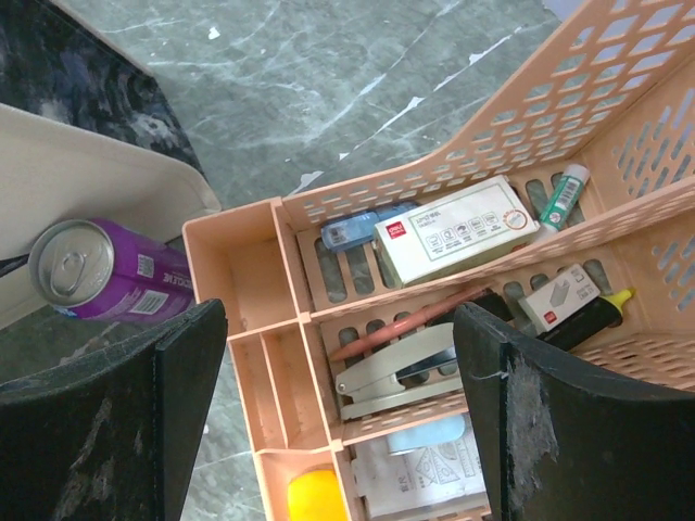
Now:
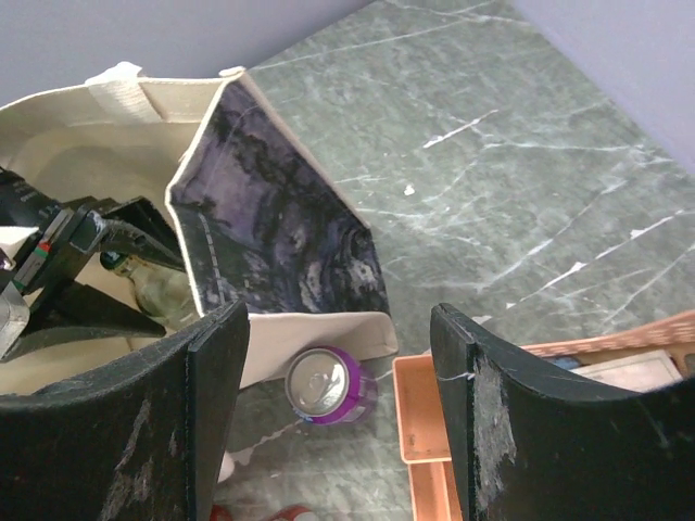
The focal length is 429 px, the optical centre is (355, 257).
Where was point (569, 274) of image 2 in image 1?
[406, 111]
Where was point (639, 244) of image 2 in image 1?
[478, 70]
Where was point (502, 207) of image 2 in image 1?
[326, 43]
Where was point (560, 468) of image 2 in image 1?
on the gripper
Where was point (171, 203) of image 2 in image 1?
out of view
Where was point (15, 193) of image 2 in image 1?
out of view
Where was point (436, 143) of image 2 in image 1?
out of view
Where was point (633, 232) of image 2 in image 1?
[472, 57]
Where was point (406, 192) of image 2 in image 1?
[210, 36]
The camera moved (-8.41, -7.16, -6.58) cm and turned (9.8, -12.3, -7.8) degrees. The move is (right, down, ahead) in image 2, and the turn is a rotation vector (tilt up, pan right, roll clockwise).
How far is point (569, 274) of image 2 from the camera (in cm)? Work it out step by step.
In image 1: (406, 111)
Lens distortion: small
Without the rotation = (406, 111) rotated by (-9.8, 12.3, 7.8) degrees = (514, 198)
Parallax in y = 198 - 274 = -76 px
Pixels from centre = 198 - 257 = -59 px
Depth = (focal length * move down - pixels from centre * move ahead) / parallax = (429 * (-7.16) - (-59) * (-6.58)) / (-76) = (-3071.64 - 388.22) / (-76) = -3459.86 / (-76) = 45.5 cm
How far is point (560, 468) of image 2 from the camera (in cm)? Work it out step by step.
In image 1: it moves with the camera, so can't triangulate
Depth by eye: about 6.2 cm
